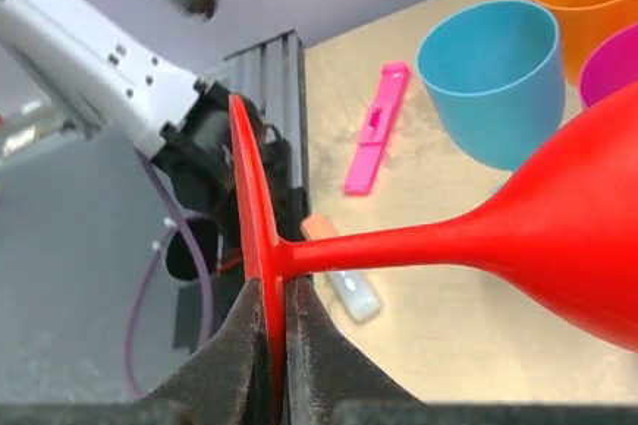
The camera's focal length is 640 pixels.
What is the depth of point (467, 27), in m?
0.41
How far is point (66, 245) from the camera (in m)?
0.72
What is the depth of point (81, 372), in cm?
59.0
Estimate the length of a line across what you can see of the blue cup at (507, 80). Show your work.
Actual size ≈ 7.3 cm
Edges: (439, 114), (560, 55)
Size in the image = √((560 − 439)² + (114 − 55)²) = 135 px
